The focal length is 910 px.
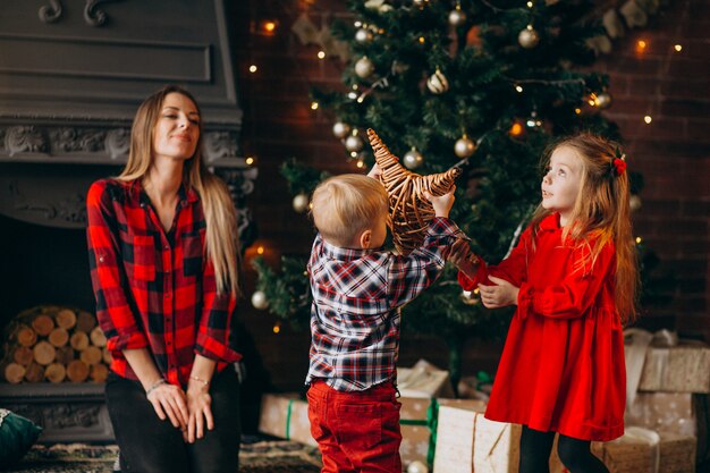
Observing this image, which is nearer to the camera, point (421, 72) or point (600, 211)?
point (600, 211)

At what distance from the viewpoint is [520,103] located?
10.7ft

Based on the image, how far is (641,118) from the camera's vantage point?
4246 millimetres

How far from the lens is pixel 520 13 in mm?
3141

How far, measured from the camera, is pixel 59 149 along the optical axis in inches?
129

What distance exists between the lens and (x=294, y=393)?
3.86 metres

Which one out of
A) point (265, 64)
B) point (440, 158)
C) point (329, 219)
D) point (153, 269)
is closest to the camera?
point (329, 219)

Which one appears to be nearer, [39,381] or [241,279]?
[241,279]

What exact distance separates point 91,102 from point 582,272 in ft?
6.48

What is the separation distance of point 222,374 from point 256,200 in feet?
5.08

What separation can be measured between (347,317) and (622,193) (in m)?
0.78

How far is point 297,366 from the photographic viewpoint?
4.05 meters

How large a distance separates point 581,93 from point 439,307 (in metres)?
0.90

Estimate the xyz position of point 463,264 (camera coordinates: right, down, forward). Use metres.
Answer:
(0.26, 0.07, 2.19)

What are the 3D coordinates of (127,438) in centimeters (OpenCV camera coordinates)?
(-58, 52, 232)

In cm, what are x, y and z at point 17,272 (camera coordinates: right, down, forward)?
(-137, 15, 367)

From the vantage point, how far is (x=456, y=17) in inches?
124

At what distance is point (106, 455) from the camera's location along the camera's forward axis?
3.23 metres

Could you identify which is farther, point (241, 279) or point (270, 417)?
point (270, 417)

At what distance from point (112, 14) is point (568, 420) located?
224 cm

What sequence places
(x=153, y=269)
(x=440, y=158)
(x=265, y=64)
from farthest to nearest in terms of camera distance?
(x=265, y=64), (x=440, y=158), (x=153, y=269)

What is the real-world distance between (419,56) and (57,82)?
1.32 m

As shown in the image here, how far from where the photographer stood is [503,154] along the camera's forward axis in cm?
320
